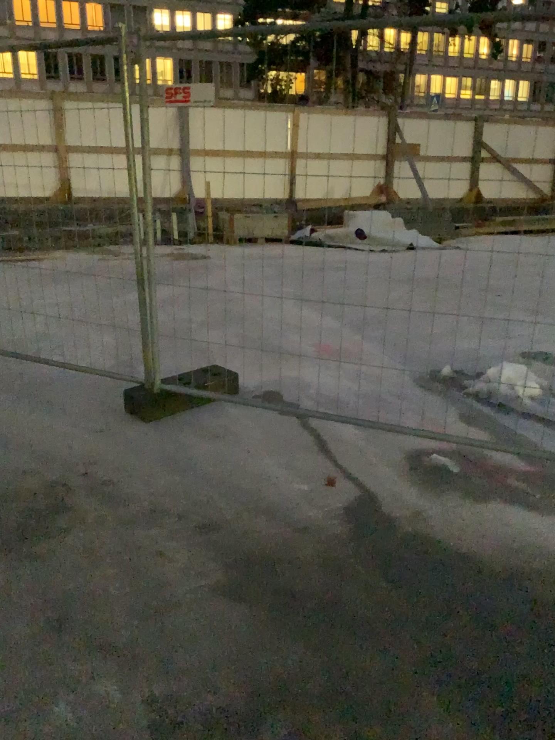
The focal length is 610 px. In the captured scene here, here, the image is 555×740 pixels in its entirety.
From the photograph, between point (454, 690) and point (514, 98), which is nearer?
point (454, 690)

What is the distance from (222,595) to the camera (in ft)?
6.86

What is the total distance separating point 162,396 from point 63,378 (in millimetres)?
849

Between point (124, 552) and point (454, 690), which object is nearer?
point (454, 690)

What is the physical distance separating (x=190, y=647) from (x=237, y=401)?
1.87 metres

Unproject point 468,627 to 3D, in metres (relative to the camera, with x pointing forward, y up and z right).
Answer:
(1.96, -0.85, 0.61)

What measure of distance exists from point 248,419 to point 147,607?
1.53 metres

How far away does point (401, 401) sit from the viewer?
11.5 feet

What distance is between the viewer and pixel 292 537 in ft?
7.90

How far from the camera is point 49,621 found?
6.41 feet

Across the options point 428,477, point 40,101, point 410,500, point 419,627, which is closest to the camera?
point 419,627

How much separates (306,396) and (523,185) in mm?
1510

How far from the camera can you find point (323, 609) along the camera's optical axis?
203 centimetres

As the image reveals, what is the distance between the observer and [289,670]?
1791mm

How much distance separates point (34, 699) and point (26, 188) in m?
2.81

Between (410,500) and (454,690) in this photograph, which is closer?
(454,690)

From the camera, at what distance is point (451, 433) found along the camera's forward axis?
10.3 ft

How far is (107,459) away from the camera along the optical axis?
9.76 feet

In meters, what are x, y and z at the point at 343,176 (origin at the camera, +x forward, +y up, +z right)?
(2.76, 0.84, 0.31)

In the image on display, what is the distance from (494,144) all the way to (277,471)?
1.71 m

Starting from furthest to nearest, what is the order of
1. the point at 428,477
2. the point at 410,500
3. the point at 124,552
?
the point at 428,477
the point at 410,500
the point at 124,552

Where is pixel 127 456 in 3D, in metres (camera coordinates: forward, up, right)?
(3.01, -0.47, -0.73)

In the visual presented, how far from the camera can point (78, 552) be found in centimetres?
229
